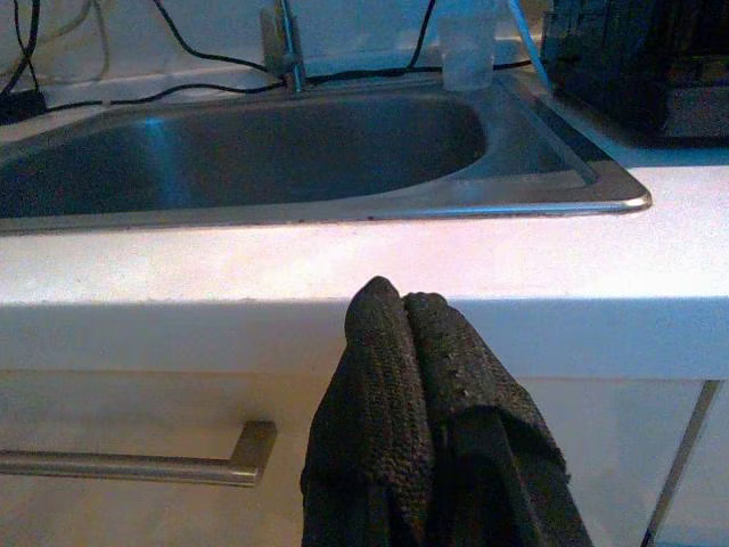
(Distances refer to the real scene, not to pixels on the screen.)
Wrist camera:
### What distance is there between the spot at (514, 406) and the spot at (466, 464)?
12 mm.

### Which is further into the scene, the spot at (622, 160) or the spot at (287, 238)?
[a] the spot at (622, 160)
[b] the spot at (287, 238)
[a] the spot at (622, 160)

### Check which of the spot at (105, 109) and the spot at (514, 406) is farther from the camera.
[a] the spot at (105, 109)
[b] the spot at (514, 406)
[a] the spot at (105, 109)

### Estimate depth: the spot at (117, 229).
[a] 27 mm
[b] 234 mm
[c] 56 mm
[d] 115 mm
[b] 234 mm

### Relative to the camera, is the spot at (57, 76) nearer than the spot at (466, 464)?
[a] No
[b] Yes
[a] No

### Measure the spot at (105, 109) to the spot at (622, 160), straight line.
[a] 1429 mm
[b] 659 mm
[b] 659 mm

